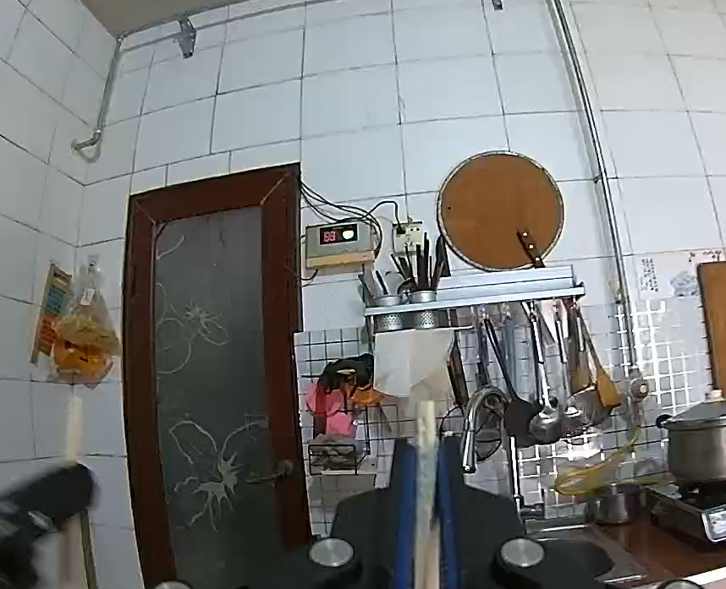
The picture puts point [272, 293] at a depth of 1.57 metres.
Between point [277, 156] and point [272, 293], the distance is 0.46 metres.
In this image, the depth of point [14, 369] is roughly 1.37 metres.
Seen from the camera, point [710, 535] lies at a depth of 0.75 metres.
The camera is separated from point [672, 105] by 1.46 metres.
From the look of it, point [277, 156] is 1.67 metres from the camera.
